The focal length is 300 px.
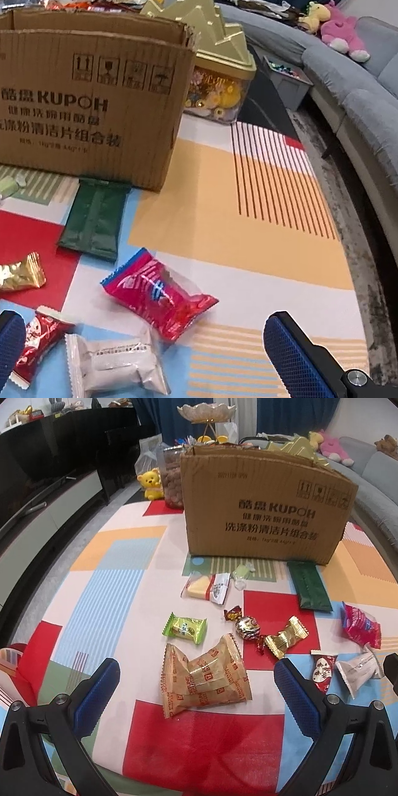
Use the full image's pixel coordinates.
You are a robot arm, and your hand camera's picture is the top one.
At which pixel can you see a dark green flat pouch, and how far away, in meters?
[95, 217], 0.255 meters

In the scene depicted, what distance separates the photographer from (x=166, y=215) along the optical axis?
11.53 inches

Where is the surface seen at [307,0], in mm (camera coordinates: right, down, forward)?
(1055, -1766, 2149)

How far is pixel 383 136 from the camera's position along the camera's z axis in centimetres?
88.3

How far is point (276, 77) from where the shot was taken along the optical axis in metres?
1.588

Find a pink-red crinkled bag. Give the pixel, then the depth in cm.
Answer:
[158, 295], 19.5 cm

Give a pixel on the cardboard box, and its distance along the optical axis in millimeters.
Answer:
[67,102], 228 millimeters

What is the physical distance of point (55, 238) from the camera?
0.237 metres

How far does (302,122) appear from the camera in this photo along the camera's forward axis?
163.6 cm

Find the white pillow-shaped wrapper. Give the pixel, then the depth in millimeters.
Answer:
(113, 360), 157 millimeters

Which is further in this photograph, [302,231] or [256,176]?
[256,176]

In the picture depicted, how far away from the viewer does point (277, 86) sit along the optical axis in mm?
1625

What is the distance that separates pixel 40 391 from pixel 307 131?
1659 millimetres

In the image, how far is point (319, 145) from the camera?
1492 millimetres

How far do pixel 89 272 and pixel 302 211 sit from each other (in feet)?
0.867

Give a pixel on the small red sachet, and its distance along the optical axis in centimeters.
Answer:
(37, 345), 15.3 centimeters

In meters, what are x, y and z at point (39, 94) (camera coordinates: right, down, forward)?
(-0.131, -0.093, 0.219)

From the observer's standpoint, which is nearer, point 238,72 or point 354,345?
point 354,345

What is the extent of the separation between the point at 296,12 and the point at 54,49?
7.773 ft

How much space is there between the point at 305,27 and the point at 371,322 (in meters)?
2.143

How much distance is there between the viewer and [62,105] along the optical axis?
0.754 feet

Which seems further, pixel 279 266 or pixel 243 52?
pixel 243 52
